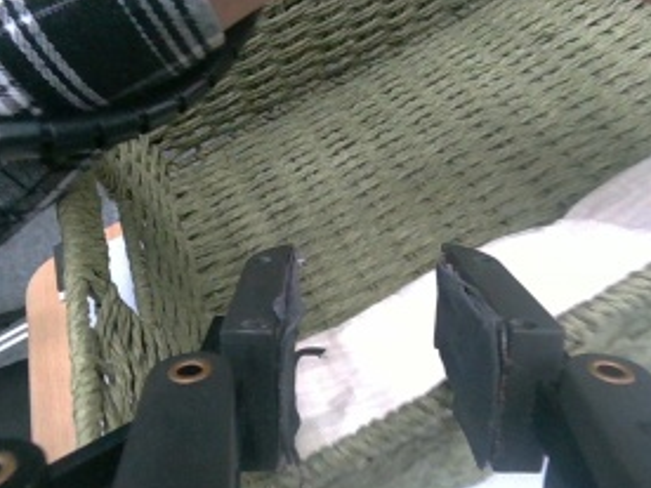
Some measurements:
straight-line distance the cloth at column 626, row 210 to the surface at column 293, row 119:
20.7 cm
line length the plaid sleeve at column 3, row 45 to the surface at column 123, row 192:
12.6 cm
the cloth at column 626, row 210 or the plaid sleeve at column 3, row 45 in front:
the plaid sleeve
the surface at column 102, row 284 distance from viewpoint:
16.6 cm
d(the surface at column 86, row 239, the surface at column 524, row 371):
14.8 cm
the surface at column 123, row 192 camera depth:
24.6 cm
